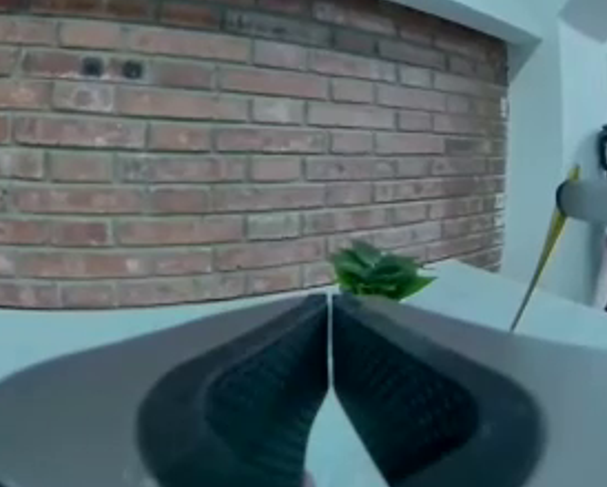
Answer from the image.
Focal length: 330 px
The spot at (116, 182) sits 55.6 cm from the camera.
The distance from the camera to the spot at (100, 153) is 53.1 cm.
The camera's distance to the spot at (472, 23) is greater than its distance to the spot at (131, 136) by 13.6 cm.
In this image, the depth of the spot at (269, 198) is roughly 67.3 cm.
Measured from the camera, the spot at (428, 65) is 74.0 cm away.
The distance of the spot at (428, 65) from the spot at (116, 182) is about 77.3 cm.
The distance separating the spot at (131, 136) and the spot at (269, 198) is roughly 28.5 cm.
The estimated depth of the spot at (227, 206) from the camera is 64.5 cm.
